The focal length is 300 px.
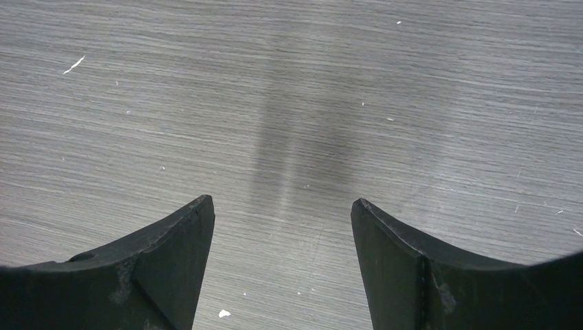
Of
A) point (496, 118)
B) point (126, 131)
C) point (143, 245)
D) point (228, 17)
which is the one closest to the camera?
point (143, 245)

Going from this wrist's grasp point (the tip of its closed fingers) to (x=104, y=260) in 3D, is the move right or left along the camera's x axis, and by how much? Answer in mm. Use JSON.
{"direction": "left", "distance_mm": 41}

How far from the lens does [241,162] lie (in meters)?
0.229

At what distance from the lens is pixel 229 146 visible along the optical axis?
229mm

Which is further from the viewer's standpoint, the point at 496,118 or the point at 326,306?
the point at 326,306

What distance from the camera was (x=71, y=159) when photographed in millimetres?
255

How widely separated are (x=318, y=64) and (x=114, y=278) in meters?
0.186

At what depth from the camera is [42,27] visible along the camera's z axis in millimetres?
244

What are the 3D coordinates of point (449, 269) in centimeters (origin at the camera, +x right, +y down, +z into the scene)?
(3.4, 2.1, 6.1)

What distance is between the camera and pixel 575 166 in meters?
0.190

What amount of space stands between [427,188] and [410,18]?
11.5 cm

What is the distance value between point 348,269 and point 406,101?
0.425 ft

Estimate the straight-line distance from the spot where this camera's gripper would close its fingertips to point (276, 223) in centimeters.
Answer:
8.4

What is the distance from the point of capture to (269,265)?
235 mm

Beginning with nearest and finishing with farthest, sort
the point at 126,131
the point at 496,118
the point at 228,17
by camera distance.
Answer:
the point at 496,118
the point at 228,17
the point at 126,131

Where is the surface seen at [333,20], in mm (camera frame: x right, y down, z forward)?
(32, -103, 205)

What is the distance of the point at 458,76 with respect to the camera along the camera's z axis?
195mm

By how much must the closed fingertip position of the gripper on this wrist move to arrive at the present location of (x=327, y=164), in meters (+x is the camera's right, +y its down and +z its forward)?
(0.032, -0.021, 0.068)

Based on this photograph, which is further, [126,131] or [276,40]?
[126,131]

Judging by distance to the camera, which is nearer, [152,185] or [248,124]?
[248,124]

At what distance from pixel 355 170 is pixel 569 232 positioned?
0.145 meters

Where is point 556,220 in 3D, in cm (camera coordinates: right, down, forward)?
(17.9, 3.4, 19.5)

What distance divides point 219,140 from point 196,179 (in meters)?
0.037

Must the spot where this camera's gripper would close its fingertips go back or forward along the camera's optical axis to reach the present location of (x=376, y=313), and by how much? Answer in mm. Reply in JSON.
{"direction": "back", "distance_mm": 38}

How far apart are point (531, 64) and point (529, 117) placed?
3.4 centimetres

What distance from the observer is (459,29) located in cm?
19.2

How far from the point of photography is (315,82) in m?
0.212
